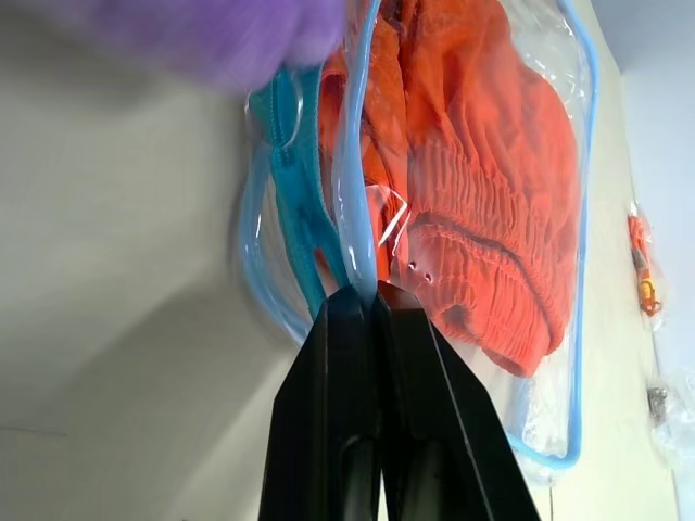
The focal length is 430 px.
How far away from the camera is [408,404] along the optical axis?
0.061 m

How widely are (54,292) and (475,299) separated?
113mm

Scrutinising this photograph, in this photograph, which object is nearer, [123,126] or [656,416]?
[123,126]

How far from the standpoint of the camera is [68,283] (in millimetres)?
93

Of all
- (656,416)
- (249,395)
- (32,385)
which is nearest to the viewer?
(32,385)

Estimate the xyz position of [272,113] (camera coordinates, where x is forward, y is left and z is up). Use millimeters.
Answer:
(104, 17, 36)

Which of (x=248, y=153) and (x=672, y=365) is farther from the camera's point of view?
(x=672, y=365)

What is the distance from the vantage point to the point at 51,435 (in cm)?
8.5

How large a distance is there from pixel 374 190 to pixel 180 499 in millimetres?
89

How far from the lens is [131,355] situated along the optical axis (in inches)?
3.89

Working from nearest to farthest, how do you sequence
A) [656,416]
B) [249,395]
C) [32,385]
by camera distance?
[32,385], [249,395], [656,416]

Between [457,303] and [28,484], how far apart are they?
4.39 inches

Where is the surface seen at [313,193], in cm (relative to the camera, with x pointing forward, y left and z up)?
(9.9, 0.6, 1.5)

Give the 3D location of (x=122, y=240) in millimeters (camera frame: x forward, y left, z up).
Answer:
(103, 53, 5)

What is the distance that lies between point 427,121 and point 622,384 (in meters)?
0.417

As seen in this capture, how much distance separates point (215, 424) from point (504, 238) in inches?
4.24

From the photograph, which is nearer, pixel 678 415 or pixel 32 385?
pixel 32 385

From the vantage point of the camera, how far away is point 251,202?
12.8 cm

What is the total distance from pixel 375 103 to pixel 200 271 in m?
0.067

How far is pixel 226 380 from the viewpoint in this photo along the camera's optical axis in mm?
114

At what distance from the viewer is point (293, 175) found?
0.336 ft

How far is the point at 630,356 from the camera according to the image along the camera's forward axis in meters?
0.464

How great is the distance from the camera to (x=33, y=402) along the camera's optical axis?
8.4 cm
